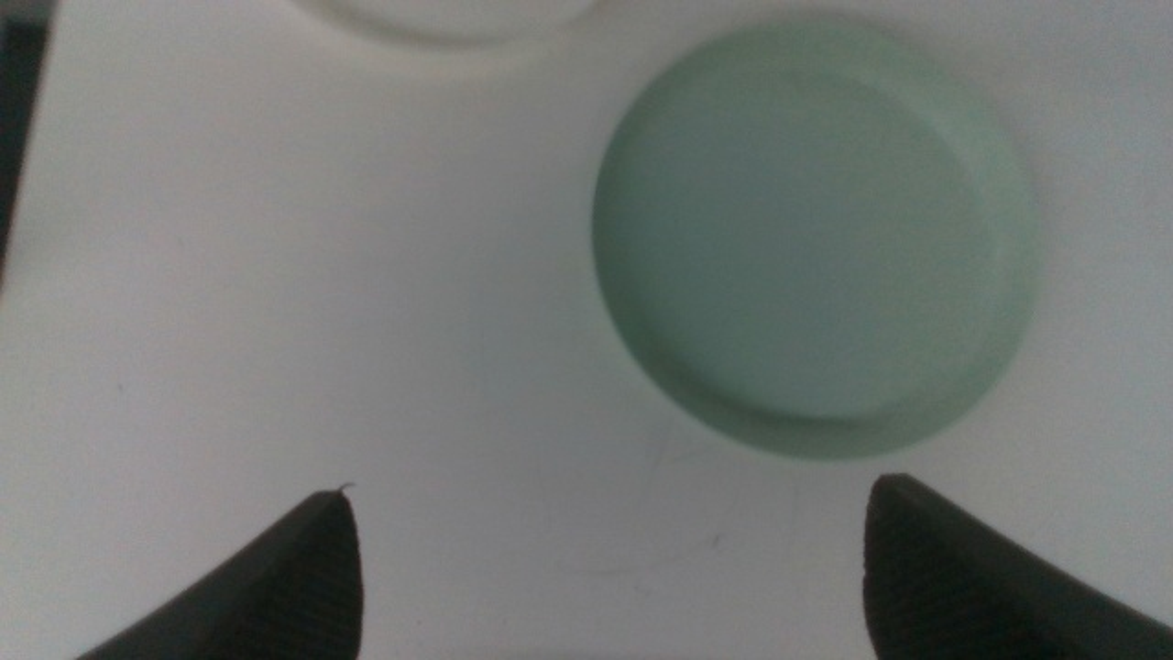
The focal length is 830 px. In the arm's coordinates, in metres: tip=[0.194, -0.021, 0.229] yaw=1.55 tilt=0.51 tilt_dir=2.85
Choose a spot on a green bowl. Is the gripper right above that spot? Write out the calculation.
Green bowl: pixel (818, 233)
Where the gripper would land: (525, 477)
Offset right in the picture ≈ 0.126 m
Offset up in the picture ≈ 0.097 m
Picture right, in the arm's axes = (cos(yaw), sin(yaw)) = (cos(1.55), sin(1.55)) = (0.021, 1.000)
Picture up, in the arm's axes = (-sin(yaw), cos(yaw)) = (-1.000, 0.021)
Move = offset right × picture right + offset up × picture up = 0.126 × (0.021, 1.000) + 0.097 × (-1.000, 0.021) = (-0.094, 0.128) m
Target = tip + move = (0.194, -0.021) + (-0.094, 0.128) = (0.100, 0.107) m
Length of the move = √((-0.094)² + 0.128²) = 0.159 m
Lined up (within 0.02 m)? 0.159 ≥ 0.02, so no
